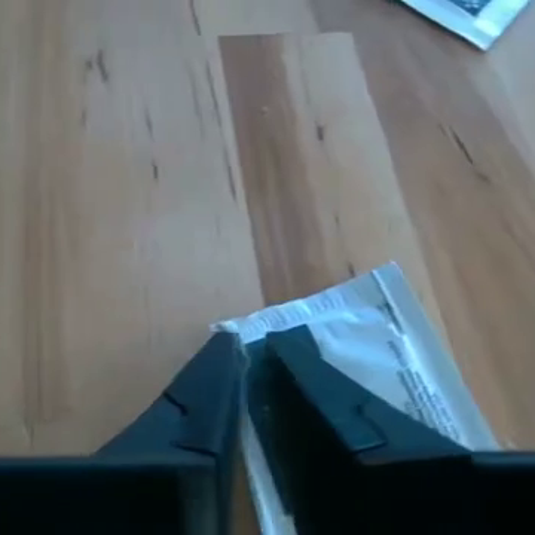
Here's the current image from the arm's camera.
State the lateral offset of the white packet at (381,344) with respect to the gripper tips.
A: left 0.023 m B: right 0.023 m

B

